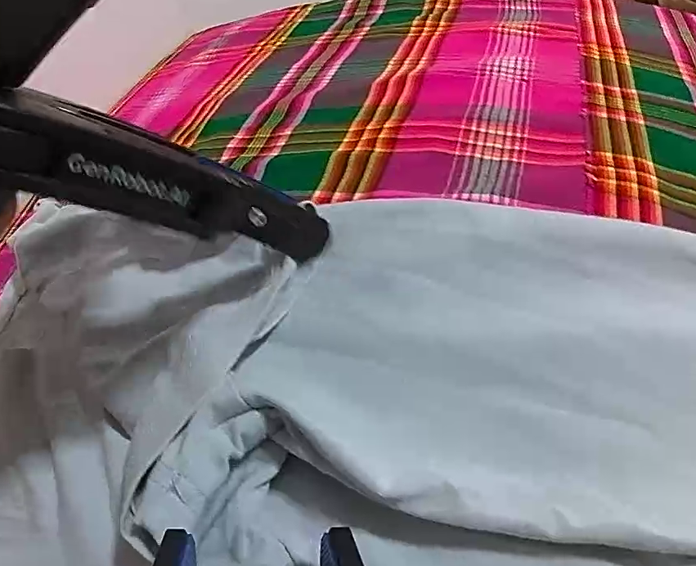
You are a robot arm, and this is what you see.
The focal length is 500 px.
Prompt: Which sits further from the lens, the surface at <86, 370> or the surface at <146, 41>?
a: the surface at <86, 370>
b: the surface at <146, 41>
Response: b

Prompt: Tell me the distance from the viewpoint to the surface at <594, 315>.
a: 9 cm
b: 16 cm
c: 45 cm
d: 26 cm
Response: b

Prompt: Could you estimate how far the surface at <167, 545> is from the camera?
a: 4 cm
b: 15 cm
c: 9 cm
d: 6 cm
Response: c

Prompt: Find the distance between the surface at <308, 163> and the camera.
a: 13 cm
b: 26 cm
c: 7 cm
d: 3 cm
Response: b

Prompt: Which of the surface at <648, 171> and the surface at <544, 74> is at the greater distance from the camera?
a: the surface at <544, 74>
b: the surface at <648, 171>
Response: a

